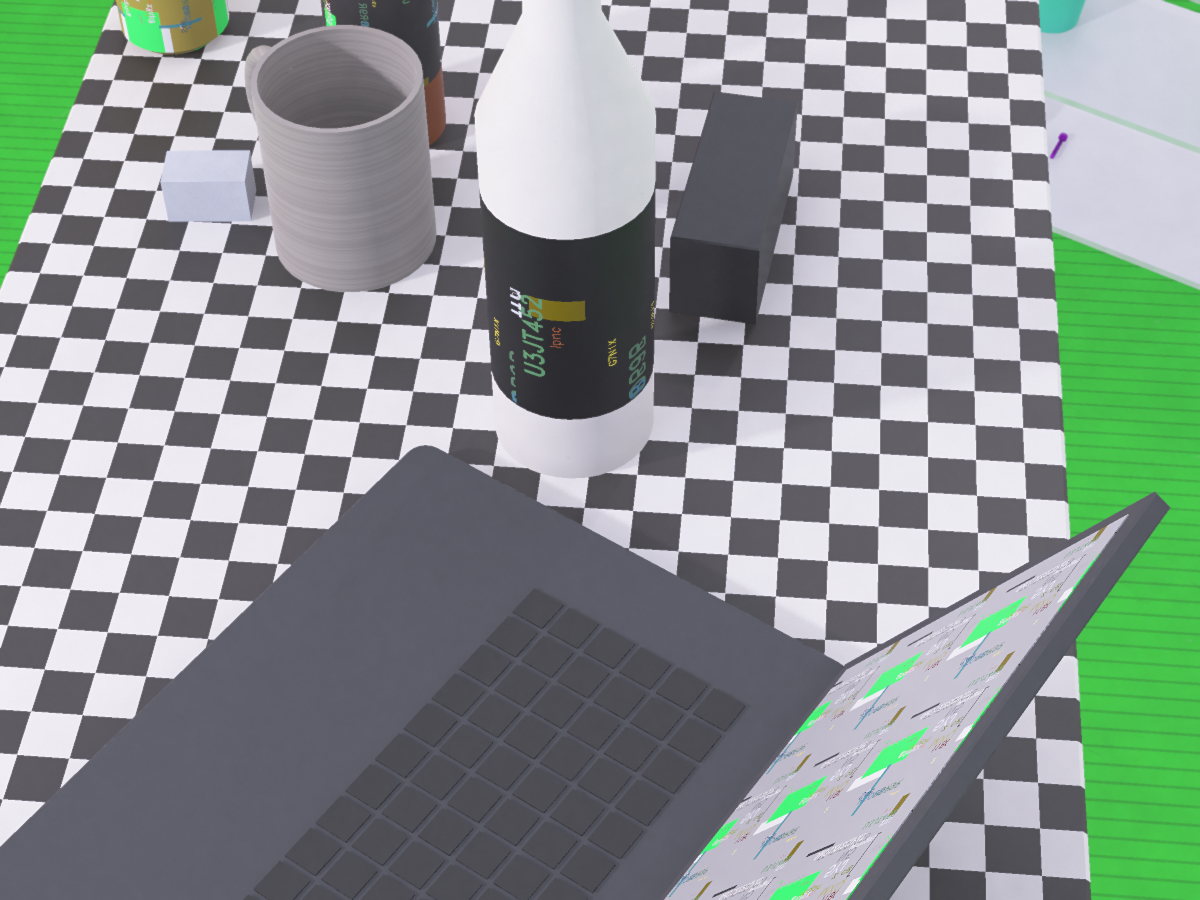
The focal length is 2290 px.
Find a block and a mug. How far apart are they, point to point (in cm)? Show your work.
Block: pixel (208, 185), depth ≈ 117.7 cm
Mug: pixel (346, 177), depth ≈ 110.2 cm
Difference in the image plane ≈ 7.9 cm
Depth difference = 117.7 - 110.2 = 7.5 cm
Straight-line distance = √(difference in the image plane² + depth difference²) = √(7.9² + 7.5²) = 10.9 cm
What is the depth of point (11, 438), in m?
1.09
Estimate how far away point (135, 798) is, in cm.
93.8
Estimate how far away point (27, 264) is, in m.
1.18
